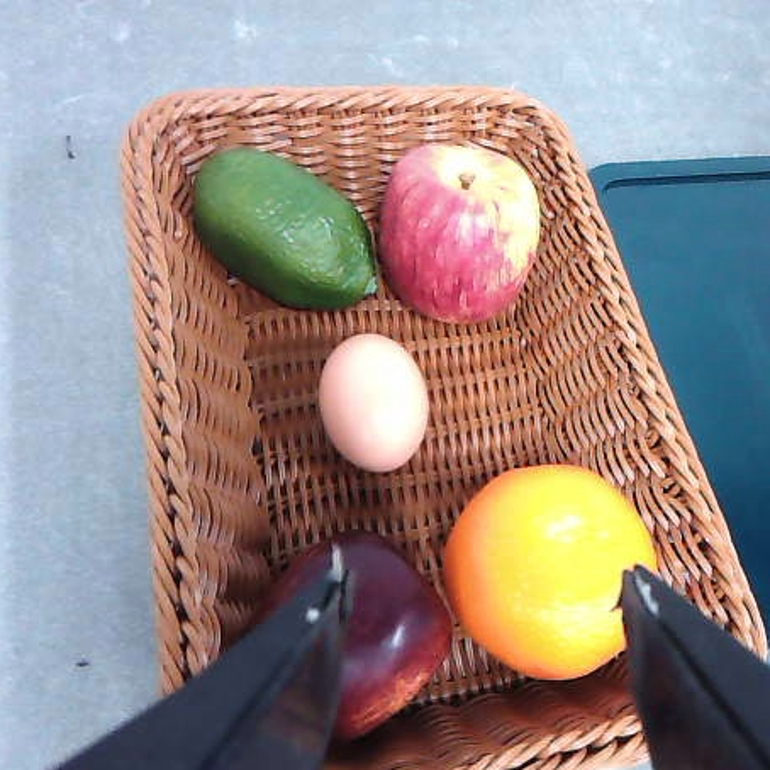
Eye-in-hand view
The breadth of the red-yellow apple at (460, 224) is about 6.7 centimetres.
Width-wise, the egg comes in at 4.3 centimetres.
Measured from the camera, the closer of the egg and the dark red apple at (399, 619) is the dark red apple.
